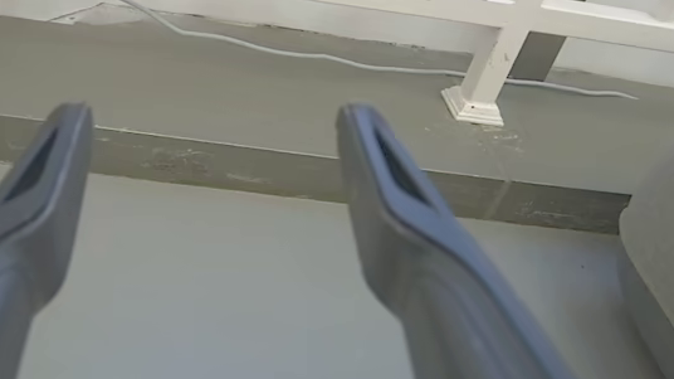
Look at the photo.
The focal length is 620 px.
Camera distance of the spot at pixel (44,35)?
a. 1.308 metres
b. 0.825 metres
b
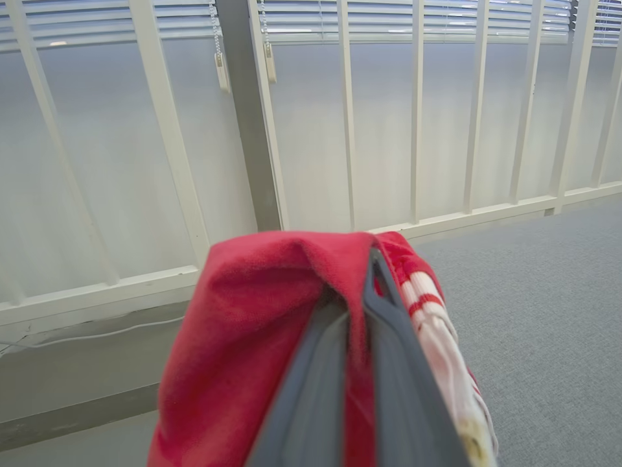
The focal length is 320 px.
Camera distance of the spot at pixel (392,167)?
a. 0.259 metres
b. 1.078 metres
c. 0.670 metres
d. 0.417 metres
b
